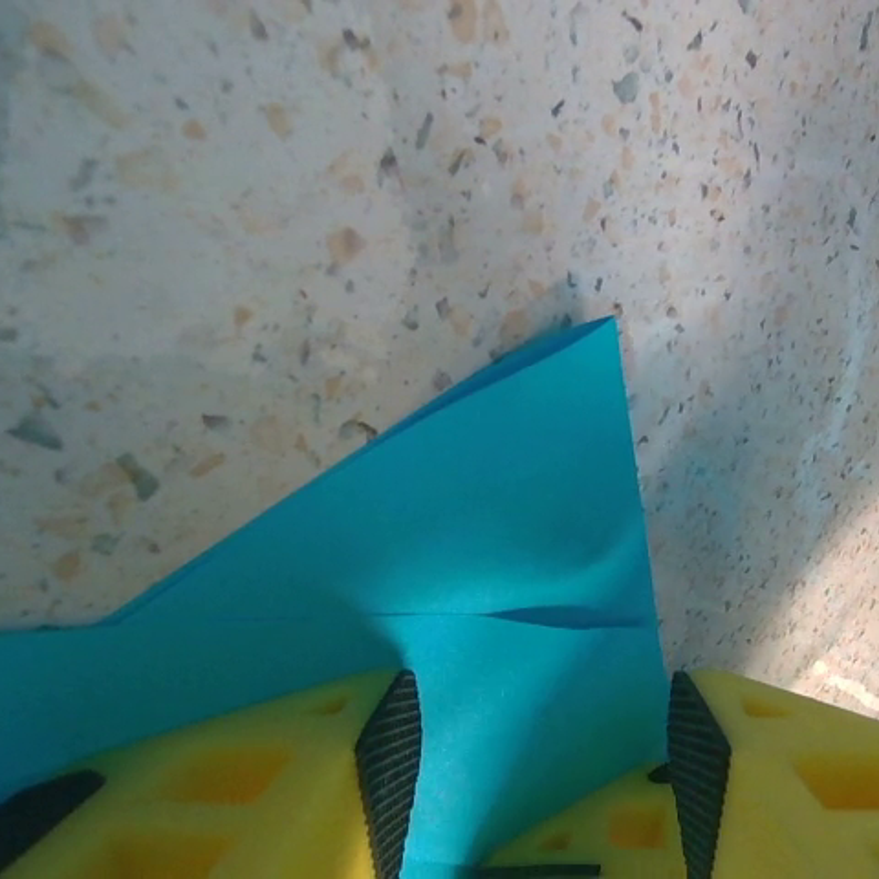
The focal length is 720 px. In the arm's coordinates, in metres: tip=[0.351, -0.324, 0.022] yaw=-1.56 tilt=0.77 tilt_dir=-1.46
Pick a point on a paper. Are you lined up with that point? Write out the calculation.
Paper: pixel (467, 553)
Going straight down, the gripper lands at: (488, 660)
Offset right in the image ≈ -0.004 m
Offset up in the image ≈ 0.020 m
Image right, in the arm's axes = (cos(yaw), sin(yaw)) = (cos(-1.56), sin(-1.56)) = (0.011, -1.000)
Image up, in the arm's axes = (-sin(yaw), cos(yaw)) = (1.000, 0.011)
Move = offset right × image right + offset up × image up = -0.004 × (0.011, -1.000) + 0.020 × (1.000, 0.011) = (0.020, 0.004) m
Goal = tip + move = (0.351, -0.324) + (0.020, 0.004) = (0.371, -0.320) m
Length of the move = √(0.020² + 0.004²) = 0.02040 m
Lined up (within 0.02 m)? 0.02040 ≥ 0.02, so no
